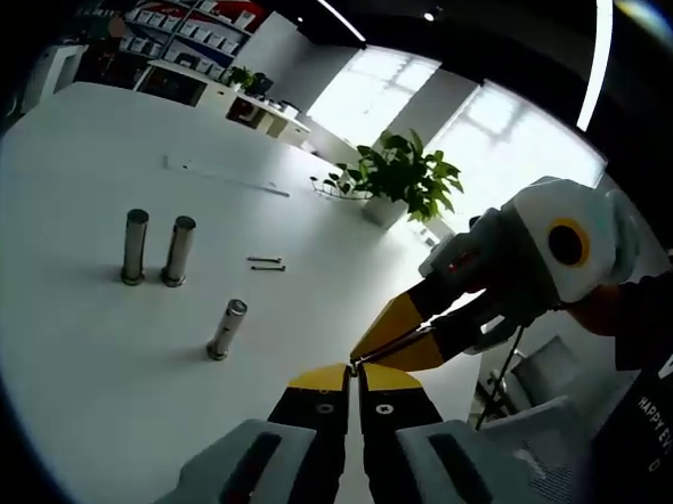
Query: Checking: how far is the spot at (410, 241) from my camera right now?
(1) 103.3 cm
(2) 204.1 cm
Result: (1) 103.3 cm
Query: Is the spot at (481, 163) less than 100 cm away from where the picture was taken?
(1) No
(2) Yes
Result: (1) No
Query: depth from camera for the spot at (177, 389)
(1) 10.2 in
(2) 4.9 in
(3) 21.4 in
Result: (2) 4.9 in
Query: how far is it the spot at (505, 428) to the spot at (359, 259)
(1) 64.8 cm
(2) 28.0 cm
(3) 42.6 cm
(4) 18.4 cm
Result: (3) 42.6 cm
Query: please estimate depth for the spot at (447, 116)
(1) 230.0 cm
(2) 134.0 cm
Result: (1) 230.0 cm
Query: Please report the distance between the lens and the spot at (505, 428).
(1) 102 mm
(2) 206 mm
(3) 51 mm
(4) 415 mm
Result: (2) 206 mm
